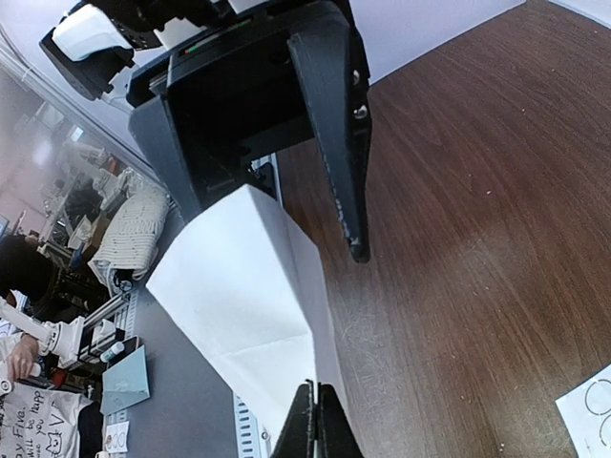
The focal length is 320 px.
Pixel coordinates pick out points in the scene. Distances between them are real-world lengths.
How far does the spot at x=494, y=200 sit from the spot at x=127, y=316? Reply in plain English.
From the spot at x=127, y=316 to the spot at x=494, y=200 it is 80.4 cm.

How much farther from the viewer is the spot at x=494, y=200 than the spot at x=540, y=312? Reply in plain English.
Subtracting the depth of the spot at x=540, y=312 from that of the spot at x=494, y=200 gives 8.9 cm.

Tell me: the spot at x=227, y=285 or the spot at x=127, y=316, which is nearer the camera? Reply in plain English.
Of the two, the spot at x=227, y=285 and the spot at x=127, y=316, the one nearest the camera is the spot at x=227, y=285.

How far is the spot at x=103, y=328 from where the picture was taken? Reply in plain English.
The camera is separated from the spot at x=103, y=328 by 70.1 cm.

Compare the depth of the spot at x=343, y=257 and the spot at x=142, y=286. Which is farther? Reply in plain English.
Between the spot at x=343, y=257 and the spot at x=142, y=286, the object deeper in the scene is the spot at x=142, y=286.

